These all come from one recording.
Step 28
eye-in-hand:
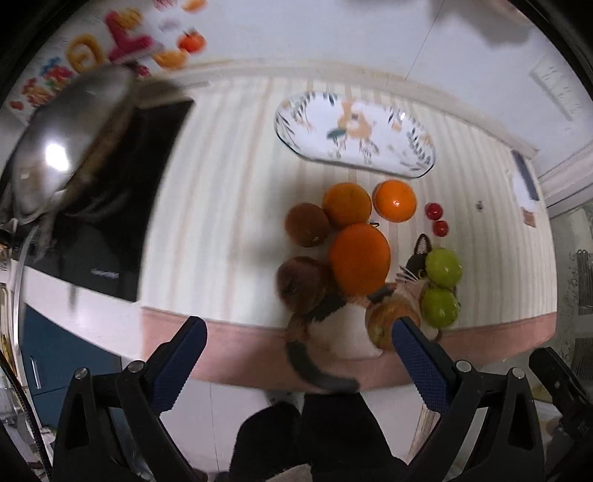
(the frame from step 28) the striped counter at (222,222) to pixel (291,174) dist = 12.0 cm
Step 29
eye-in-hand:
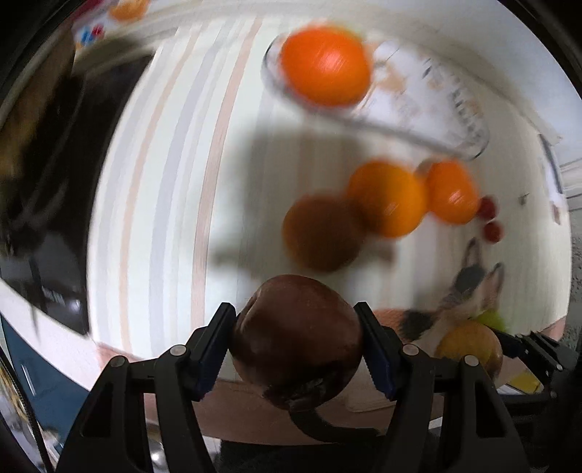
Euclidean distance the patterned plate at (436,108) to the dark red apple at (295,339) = 30.0 cm
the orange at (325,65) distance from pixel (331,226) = 12.2 cm
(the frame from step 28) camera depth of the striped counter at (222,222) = 29.7 cm
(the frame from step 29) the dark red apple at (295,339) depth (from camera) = 7.4 cm
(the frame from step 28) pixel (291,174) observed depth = 31.7 cm
